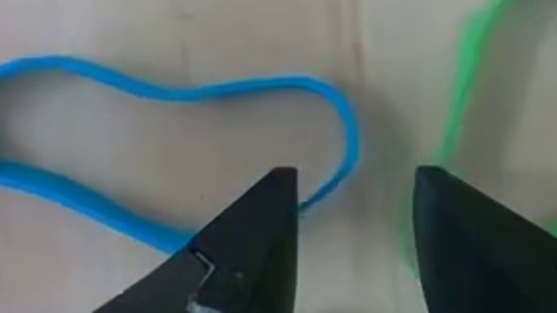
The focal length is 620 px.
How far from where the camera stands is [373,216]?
12.0 cm

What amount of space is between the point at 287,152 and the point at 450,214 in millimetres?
40

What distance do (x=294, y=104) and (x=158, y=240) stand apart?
0.117 feet

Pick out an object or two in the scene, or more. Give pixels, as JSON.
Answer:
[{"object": "blue band", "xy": [145, 133]}]

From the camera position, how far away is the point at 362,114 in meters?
0.116

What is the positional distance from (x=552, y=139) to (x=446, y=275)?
0.046m

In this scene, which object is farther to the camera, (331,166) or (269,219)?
(331,166)

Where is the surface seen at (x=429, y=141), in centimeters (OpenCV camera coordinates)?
(2.9, -0.3, 11.8)

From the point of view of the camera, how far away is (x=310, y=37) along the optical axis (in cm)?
11.3

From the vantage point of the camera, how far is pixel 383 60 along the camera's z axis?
114 millimetres

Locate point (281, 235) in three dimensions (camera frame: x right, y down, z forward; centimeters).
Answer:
(0.0, 1.0, 8.1)

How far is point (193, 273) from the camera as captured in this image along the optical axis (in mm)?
70

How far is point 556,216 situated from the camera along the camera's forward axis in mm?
121

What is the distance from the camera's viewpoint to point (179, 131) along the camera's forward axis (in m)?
0.116

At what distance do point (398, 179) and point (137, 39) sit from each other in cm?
5.5

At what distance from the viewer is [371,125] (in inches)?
4.60

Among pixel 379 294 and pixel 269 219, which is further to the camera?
pixel 379 294
